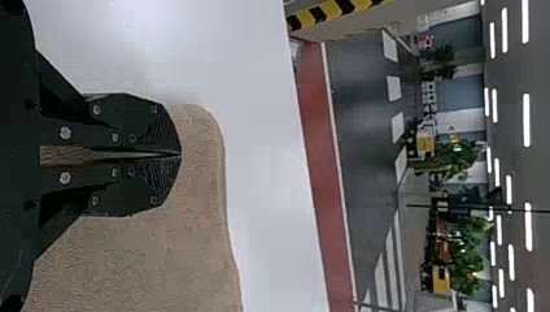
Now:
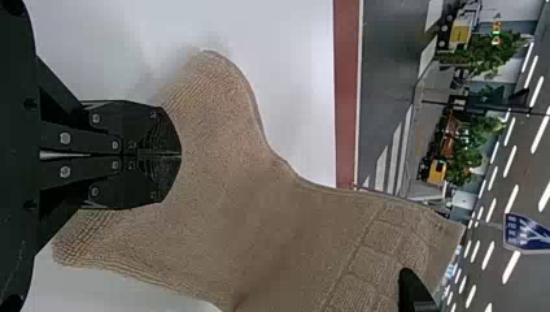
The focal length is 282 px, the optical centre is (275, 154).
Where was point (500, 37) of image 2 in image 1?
[459, 144]
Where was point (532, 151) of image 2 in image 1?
[529, 249]
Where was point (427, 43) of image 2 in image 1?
[398, 153]
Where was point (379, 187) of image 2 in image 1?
[383, 303]
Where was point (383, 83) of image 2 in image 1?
[365, 191]
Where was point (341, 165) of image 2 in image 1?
[337, 280]
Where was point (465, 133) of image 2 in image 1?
[456, 234]
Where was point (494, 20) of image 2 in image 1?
[450, 131]
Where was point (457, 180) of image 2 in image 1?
[464, 287]
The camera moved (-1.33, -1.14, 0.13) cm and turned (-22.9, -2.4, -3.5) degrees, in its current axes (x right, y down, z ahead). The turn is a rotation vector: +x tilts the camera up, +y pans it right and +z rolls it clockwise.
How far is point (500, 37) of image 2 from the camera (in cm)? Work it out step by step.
In image 1: (459, 144)
Lens distortion: small
Without the rotation = (459, 144) rotated by (22.9, 2.4, 3.5) degrees = (499, 35)
Shift in y = 35 - 37 = -2 px, too small to triangulate
Estimated depth ~ 727.2 cm
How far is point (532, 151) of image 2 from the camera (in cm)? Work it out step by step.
In image 1: (529, 249)
Lens distortion: small
Without the rotation = (529, 249) rotated by (22.9, 2.4, 3.5) degrees = (532, 149)
Shift in y = 149 - 151 = -2 px, too small to triangulate
Estimated depth ~ 704.2 cm
